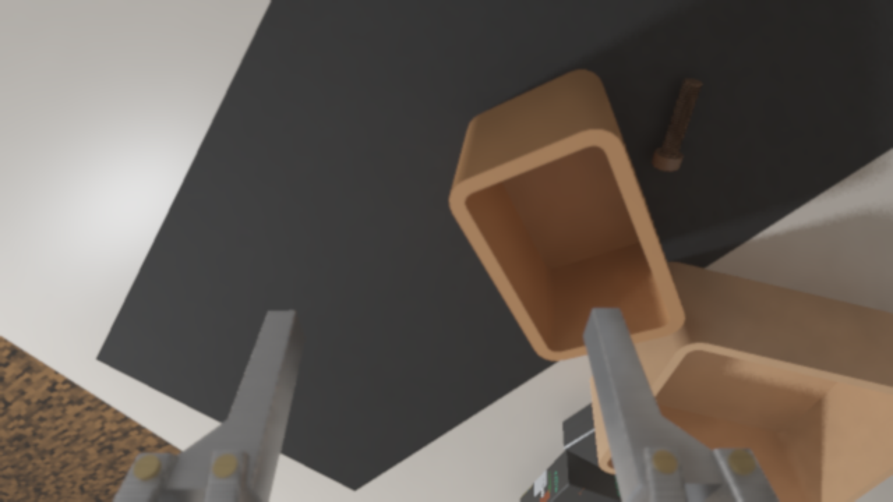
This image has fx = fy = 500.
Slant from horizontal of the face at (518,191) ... 1°
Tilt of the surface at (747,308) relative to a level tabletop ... 90°
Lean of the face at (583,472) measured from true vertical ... 0°
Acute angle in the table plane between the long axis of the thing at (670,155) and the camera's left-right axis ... 88°
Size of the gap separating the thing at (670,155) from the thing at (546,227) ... 9 mm
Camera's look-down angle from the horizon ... 53°
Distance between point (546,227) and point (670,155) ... 72 mm
